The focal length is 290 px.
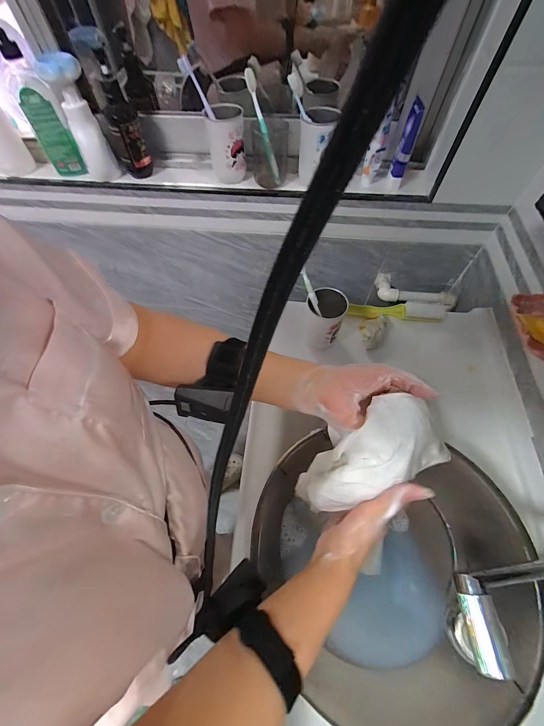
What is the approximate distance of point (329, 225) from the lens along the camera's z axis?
0.69 m

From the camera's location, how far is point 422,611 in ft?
1.52

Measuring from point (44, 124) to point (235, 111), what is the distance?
1.254 ft

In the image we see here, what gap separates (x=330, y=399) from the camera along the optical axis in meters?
0.31

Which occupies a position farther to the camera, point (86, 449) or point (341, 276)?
point (341, 276)

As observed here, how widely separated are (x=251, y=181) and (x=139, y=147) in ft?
0.80

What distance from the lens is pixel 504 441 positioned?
52.4cm

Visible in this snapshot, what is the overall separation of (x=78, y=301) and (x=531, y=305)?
624 mm

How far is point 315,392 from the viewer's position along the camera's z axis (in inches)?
12.16

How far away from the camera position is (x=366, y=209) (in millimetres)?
658

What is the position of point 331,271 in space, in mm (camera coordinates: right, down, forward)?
(171, -260, 831)

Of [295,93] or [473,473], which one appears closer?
[473,473]

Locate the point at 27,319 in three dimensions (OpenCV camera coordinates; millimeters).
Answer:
(-159, -28, 190)

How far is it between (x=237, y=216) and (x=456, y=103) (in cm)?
46.8

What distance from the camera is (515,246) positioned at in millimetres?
658

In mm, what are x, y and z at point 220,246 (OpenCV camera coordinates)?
(-137, -309, 775)

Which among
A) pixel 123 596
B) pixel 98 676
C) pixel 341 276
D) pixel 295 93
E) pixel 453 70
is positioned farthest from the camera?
pixel 341 276

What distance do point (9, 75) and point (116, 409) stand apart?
0.74 m

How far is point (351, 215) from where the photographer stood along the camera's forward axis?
2.206 ft

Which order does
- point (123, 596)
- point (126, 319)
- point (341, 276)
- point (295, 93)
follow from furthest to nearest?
1. point (341, 276)
2. point (295, 93)
3. point (126, 319)
4. point (123, 596)

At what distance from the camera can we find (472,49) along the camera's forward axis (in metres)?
0.48

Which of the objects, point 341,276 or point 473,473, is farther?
point 341,276

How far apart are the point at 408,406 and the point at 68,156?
832mm
